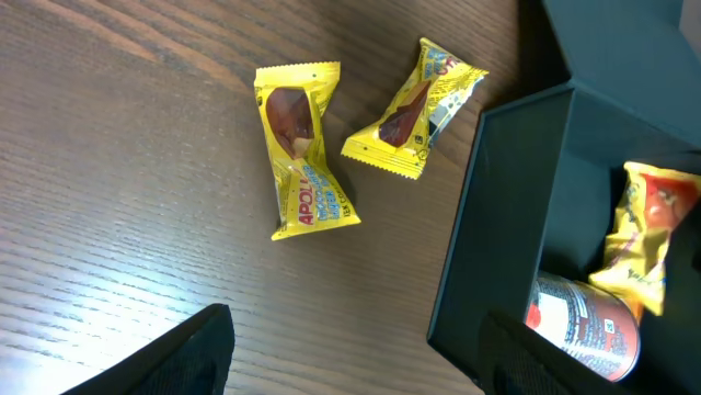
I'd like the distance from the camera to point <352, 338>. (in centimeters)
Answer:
Approx. 24.6 cm.
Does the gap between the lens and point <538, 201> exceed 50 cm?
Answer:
No.
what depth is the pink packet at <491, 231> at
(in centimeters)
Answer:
The camera can't see the pink packet from here.
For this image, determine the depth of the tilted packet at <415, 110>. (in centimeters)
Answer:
Approx. 22.2 cm.
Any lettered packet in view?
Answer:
Yes.
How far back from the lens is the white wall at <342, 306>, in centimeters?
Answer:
I don't see a white wall.
